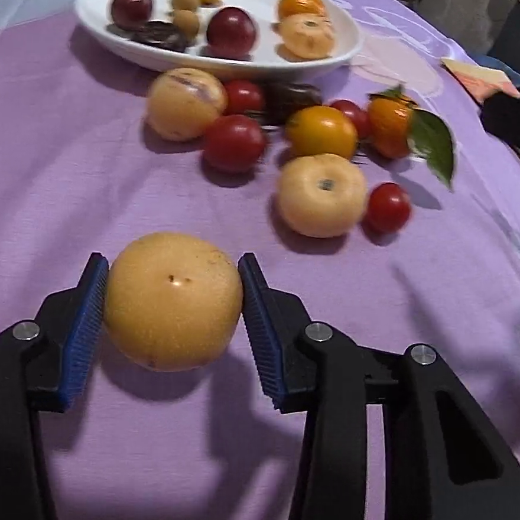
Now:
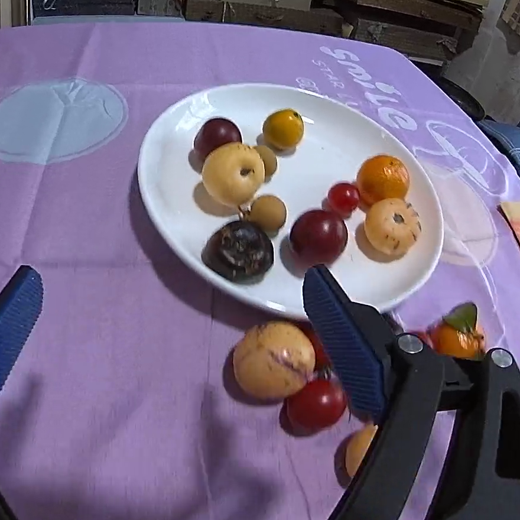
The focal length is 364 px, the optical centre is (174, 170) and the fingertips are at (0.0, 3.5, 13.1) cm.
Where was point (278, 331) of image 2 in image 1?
[184, 69]
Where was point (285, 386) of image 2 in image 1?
[189, 106]
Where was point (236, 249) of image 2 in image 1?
[152, 33]
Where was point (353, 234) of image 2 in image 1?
[270, 45]
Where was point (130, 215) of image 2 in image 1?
[70, 44]
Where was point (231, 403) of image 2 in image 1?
[148, 152]
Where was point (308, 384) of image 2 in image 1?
[219, 118]
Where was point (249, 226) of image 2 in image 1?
[165, 24]
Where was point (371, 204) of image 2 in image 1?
[284, 19]
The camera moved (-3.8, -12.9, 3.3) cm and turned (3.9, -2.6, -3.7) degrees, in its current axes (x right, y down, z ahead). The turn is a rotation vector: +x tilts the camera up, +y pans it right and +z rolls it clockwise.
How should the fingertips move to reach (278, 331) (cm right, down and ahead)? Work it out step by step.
Same point in image 1: (184, 69)
Lens distortion: too large to triangulate
Estimated depth ~ 17.3 cm
Right of the camera ~ 5.4 cm
Down from the camera ~ 8.5 cm
Offset = (right, down, depth) - fingertips = (5.4, 8.5, 17.3) - (0.0, 3.5, 13.1) = (5.4, 5.0, 4.2) cm
Between the fingers? no
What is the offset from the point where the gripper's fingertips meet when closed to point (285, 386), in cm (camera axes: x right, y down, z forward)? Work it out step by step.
Same point in image 1: (189, 106)
Lens distortion: too large to triangulate
Estimated depth ~ 15.7 cm
Right of the camera ~ 5.7 cm
Down from the camera ~ 11.1 cm
Offset = (right, down, depth) - fingertips = (5.7, 11.1, 15.7) - (0.0, 3.5, 13.1) = (5.7, 7.6, 2.6) cm
Between the fingers? no
